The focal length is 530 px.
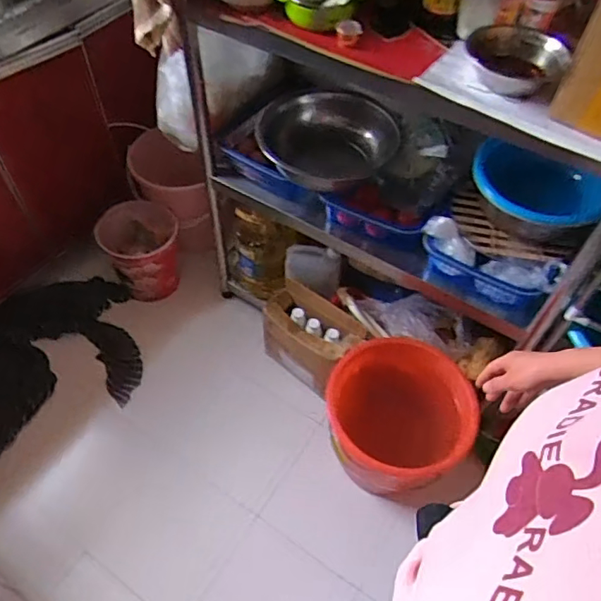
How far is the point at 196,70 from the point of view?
117.6 centimetres

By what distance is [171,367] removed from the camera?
157.4cm

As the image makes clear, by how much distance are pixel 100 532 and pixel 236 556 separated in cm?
33.8

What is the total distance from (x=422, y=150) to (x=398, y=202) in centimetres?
13.2

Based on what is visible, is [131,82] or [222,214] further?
[131,82]

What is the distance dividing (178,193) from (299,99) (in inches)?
19.86

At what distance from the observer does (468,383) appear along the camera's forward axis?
1268 millimetres

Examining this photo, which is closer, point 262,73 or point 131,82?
point 262,73

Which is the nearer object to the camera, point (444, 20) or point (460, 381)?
point (444, 20)

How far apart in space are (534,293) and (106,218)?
123.2cm

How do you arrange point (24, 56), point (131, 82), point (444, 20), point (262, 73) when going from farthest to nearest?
point (131, 82) → point (24, 56) → point (262, 73) → point (444, 20)

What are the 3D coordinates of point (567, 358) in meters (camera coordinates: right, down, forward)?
(0.322, 0.070, 0.633)

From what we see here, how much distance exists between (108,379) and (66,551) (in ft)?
1.53

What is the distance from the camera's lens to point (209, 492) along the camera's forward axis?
1363 mm

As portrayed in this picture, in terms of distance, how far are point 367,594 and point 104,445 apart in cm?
77.1

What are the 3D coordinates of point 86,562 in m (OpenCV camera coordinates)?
(-0.505, 0.618, 1.239)

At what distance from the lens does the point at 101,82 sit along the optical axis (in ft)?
5.19

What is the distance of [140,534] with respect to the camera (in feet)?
4.24

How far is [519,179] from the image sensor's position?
1.06 meters

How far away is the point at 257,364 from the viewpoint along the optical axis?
61.80 inches

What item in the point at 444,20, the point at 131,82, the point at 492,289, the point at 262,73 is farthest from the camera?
the point at 131,82

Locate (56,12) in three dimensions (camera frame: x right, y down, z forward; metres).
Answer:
(-0.648, -0.766, 1.395)

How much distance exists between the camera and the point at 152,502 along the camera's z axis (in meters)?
1.34
